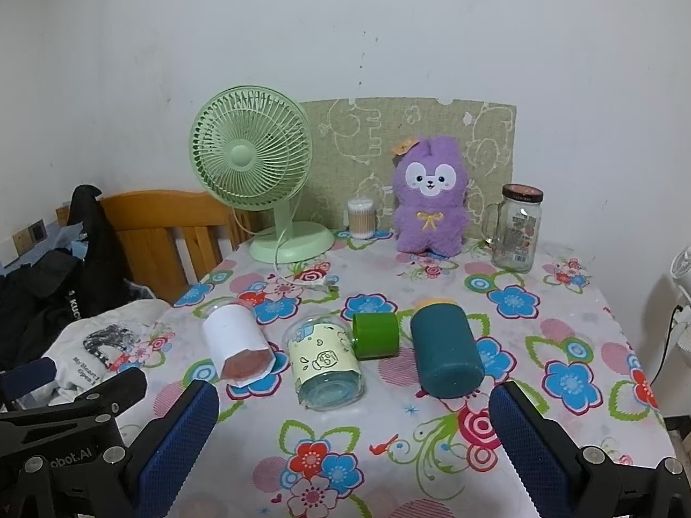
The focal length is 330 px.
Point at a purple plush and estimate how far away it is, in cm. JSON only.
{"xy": [431, 179], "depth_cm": 55.1}
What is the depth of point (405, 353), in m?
0.38
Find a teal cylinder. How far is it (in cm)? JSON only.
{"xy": [449, 364], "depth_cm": 29.5}
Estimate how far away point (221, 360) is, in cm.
31.8
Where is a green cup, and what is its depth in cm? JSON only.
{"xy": [374, 332], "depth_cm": 35.4}
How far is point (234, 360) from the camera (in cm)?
33.1
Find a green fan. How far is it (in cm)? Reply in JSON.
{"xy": [252, 148], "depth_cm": 45.8}
